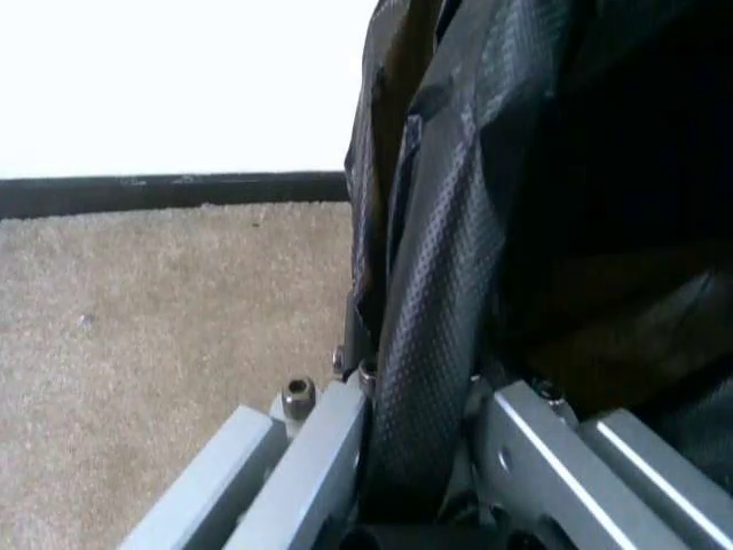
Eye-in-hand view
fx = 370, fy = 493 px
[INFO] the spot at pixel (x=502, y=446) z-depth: 0.080 meters.
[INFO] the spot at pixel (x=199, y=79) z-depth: 0.423 meters.
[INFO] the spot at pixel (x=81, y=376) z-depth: 0.463 meters.
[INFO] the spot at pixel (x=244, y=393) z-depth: 0.495 meters.
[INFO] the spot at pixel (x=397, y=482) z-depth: 0.079 meters.
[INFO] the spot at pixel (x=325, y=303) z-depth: 0.562 meters.
